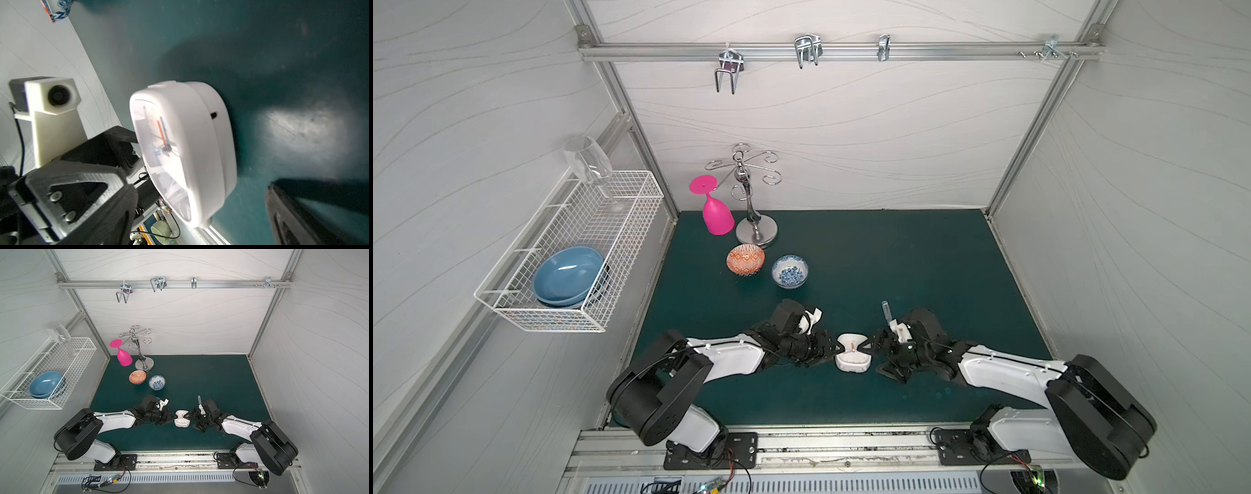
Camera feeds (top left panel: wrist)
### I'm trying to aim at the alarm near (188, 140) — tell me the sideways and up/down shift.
left: 0.010 meters and up: 0.037 meters

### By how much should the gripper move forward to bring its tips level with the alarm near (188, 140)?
about 0.005 meters

